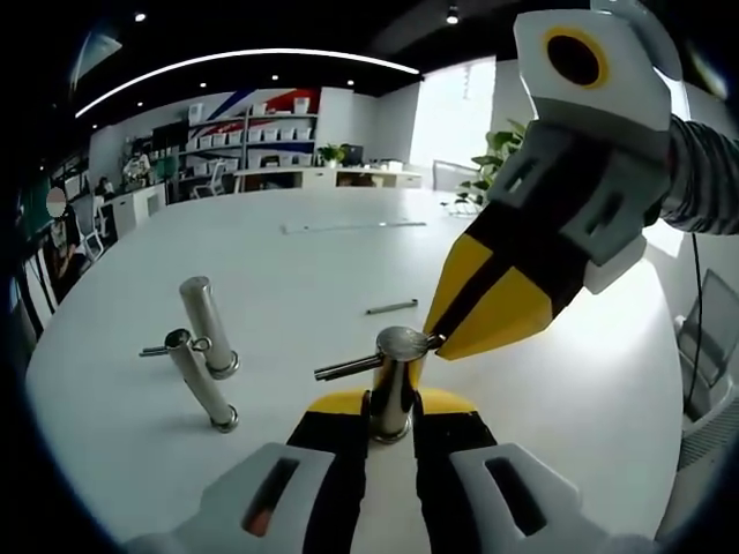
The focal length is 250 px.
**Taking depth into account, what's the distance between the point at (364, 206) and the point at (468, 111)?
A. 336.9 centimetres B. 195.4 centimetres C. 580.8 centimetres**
A. 336.9 centimetres

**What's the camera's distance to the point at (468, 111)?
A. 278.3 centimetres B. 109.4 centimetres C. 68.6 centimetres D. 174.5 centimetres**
A. 278.3 centimetres

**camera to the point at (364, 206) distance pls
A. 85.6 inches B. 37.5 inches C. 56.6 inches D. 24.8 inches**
D. 24.8 inches

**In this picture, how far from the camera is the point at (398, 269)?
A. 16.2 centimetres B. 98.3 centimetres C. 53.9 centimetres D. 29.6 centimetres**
D. 29.6 centimetres

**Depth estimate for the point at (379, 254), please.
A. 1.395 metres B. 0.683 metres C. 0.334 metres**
C. 0.334 metres

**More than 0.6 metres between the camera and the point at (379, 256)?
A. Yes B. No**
B. No

